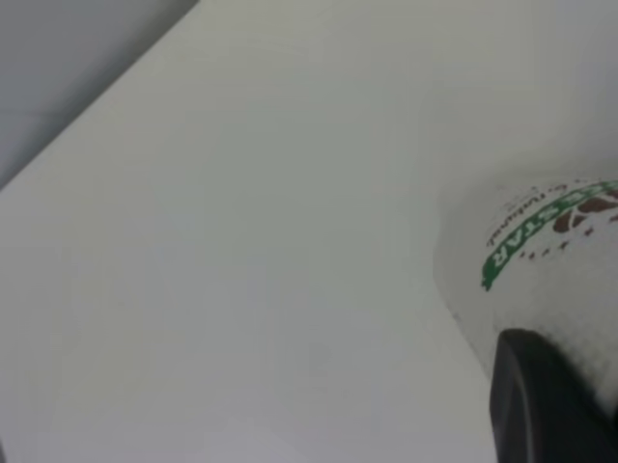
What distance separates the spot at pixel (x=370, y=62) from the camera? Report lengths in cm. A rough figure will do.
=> 28 cm
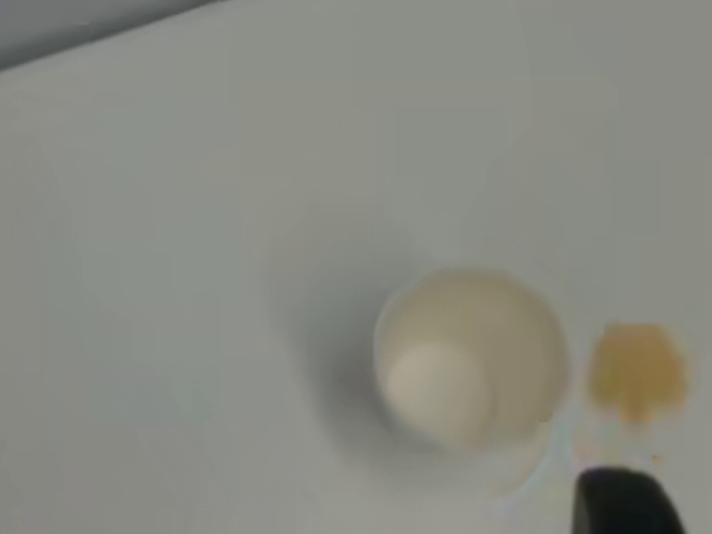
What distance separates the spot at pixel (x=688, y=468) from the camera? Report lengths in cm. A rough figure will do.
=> 67 cm
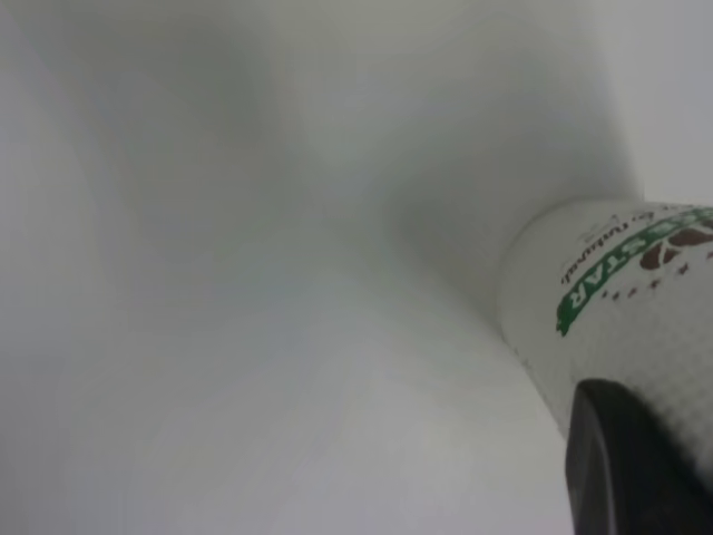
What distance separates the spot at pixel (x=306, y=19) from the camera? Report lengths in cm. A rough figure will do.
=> 19 cm
